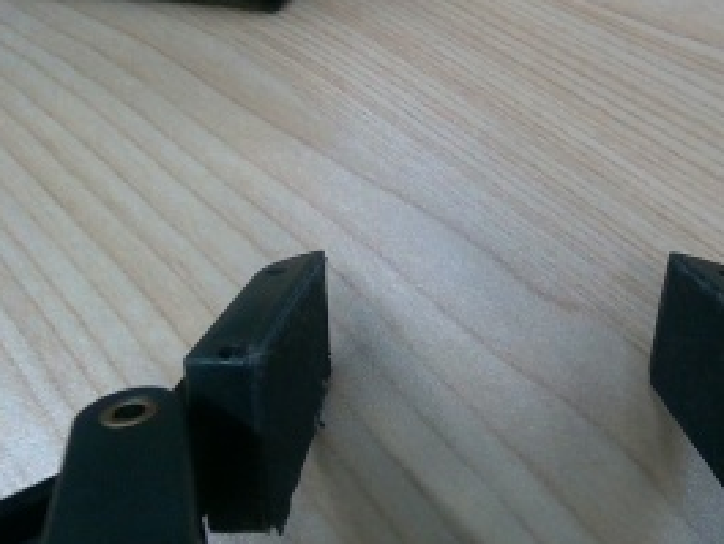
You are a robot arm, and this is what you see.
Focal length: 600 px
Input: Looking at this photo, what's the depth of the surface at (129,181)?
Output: 0.136 meters
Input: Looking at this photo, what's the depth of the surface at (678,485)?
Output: 0.091 meters
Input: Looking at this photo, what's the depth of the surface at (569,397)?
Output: 0.100 meters
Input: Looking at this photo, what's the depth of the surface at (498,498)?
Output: 0.094 meters
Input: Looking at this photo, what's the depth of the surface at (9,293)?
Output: 0.124 meters
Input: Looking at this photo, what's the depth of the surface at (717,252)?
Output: 0.111 meters
